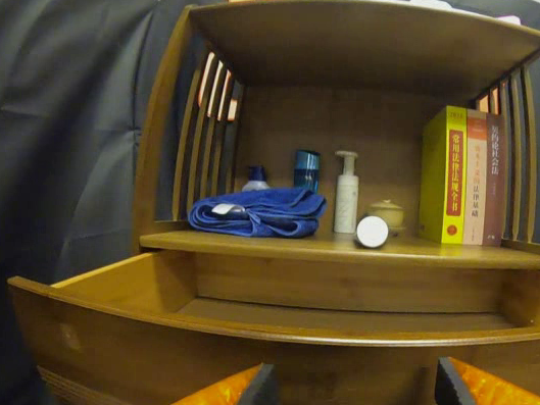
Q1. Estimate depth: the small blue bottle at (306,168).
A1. 0.666 meters

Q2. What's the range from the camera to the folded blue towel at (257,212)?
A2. 0.463 meters

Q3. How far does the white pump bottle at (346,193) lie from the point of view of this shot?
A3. 0.661 meters

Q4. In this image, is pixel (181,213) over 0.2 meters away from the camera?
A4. yes

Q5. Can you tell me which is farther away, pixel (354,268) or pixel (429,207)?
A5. pixel (429,207)

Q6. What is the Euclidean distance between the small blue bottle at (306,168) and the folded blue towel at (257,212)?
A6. 0.240 meters

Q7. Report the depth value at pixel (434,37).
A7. 0.425 meters

